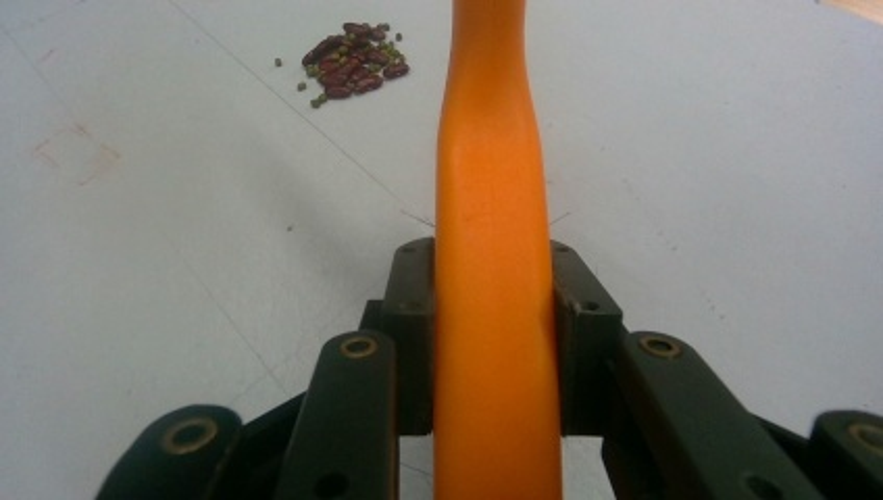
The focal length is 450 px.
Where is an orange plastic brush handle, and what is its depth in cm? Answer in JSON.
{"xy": [498, 432], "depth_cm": 7.5}
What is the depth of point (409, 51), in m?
0.274
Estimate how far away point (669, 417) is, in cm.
5.5
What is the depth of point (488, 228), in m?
0.089
